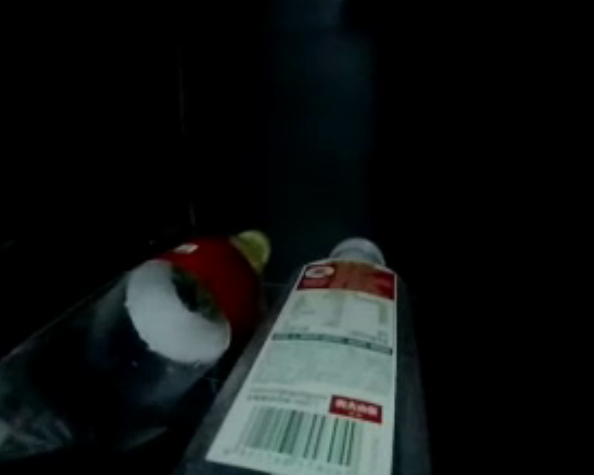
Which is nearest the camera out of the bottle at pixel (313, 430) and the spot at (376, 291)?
The bottle at pixel (313, 430).
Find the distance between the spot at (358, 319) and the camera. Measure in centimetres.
11.1 cm.
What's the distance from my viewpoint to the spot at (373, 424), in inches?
3.1 in.
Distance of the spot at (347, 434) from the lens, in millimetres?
74 mm.
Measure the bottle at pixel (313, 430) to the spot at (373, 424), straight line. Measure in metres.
0.017 m.
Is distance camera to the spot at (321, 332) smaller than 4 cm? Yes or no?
No.
